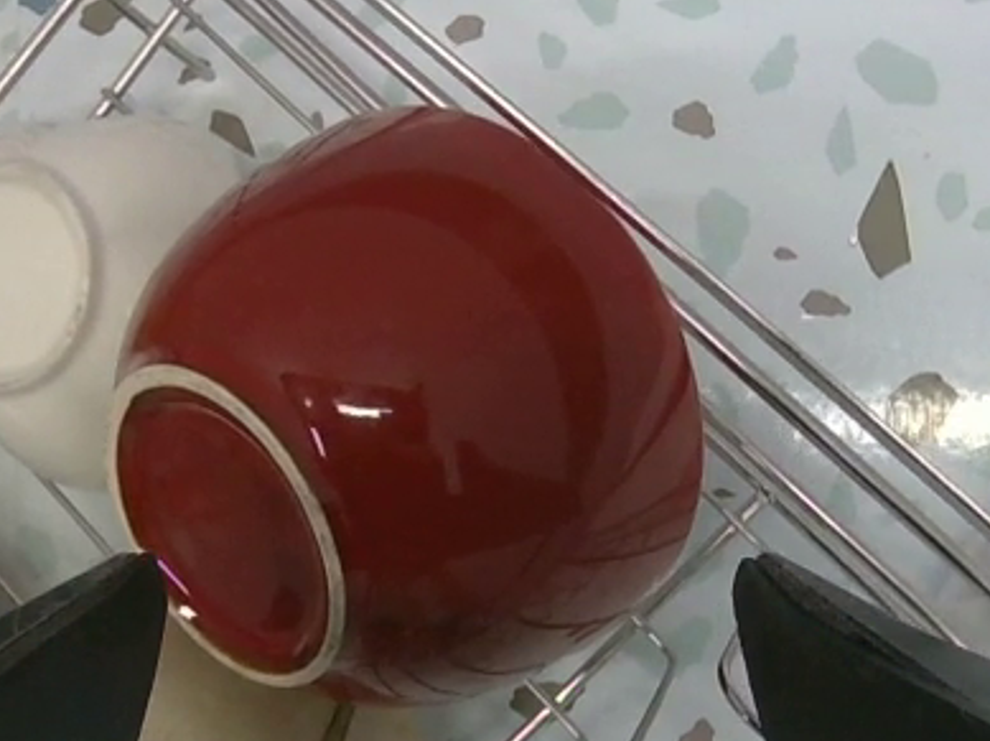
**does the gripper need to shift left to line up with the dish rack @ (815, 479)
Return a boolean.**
False

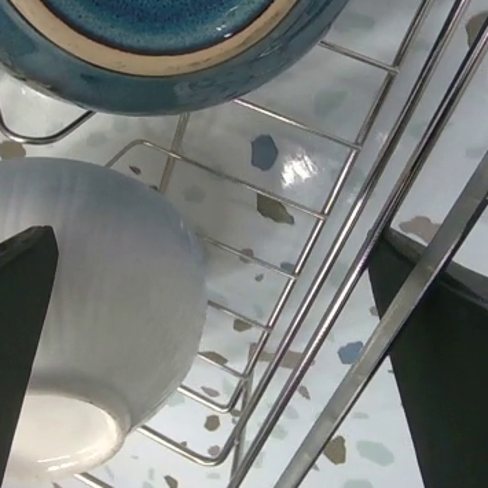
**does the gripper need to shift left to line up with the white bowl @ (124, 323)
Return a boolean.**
True

